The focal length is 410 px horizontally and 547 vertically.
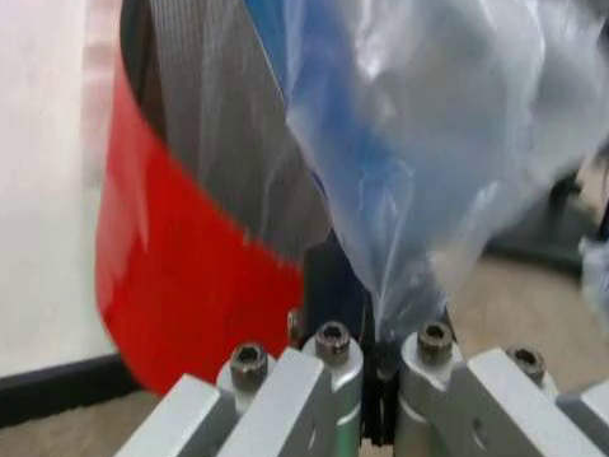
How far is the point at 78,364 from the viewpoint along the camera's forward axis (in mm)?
461

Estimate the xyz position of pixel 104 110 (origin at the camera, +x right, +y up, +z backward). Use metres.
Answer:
(-0.166, 0.074, -0.349)

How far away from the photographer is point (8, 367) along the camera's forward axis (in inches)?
16.69

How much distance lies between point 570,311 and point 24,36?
3.719 ft

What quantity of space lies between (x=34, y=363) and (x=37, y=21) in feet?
0.86

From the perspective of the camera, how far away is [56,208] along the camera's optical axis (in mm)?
392

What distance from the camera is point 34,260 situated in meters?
0.40

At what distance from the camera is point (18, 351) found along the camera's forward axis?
424mm

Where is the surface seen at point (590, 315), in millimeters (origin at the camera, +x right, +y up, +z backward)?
(725, -164, -1002)

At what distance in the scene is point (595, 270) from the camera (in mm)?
1071

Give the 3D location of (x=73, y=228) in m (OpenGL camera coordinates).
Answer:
(-0.223, 0.000, -0.405)

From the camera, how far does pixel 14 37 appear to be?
1.083 feet

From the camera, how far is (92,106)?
342 millimetres

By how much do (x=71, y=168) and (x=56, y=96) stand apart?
5.1 cm

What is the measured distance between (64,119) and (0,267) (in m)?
0.12

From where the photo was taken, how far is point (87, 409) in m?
0.48

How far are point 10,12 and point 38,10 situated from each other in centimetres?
1.8
